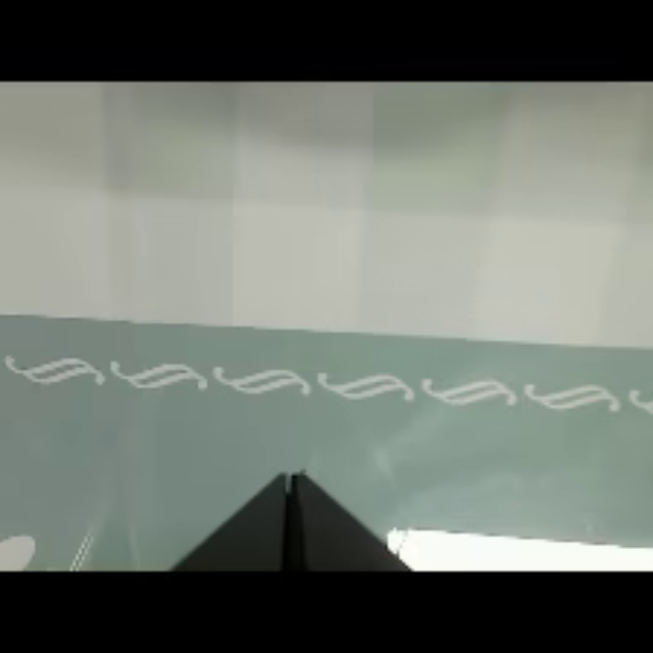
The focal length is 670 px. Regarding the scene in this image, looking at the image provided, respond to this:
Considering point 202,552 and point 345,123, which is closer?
point 202,552

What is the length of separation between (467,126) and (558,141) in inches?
1.21

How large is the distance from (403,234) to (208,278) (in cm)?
7.1

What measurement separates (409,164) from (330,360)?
7.5cm

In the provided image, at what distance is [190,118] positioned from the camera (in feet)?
0.72

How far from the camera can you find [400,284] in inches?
9.44

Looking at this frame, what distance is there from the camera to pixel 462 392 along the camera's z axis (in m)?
0.26

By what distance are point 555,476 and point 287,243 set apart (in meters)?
0.14

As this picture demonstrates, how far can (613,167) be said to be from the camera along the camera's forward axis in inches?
8.83

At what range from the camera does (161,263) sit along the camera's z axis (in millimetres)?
238

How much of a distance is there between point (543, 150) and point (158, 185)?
0.13 meters

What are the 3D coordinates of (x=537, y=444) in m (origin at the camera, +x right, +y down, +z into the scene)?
(0.099, 0.032, 0.261)

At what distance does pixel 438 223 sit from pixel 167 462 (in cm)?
13.7

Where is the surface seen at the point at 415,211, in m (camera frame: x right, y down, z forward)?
(0.045, -0.052, 0.230)

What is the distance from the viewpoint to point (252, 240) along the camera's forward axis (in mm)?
235

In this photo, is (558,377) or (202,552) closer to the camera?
(202,552)

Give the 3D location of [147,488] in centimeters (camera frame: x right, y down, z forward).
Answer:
(-5.5, 5.1, 27.0)

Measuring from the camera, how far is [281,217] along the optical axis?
0.759 ft

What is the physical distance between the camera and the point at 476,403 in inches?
10.04

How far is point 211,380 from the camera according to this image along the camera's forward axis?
0.838 ft

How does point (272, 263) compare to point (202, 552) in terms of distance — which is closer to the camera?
point (202, 552)
